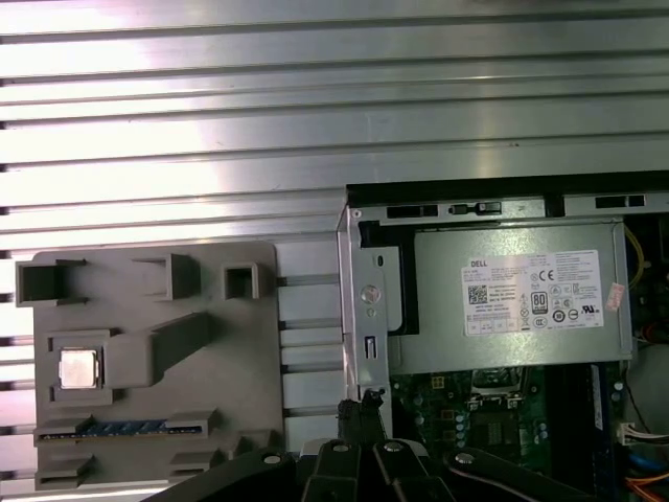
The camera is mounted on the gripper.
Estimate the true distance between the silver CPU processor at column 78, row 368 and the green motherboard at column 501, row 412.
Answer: approximately 37.1 cm
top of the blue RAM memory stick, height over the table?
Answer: approximately 2.8 cm
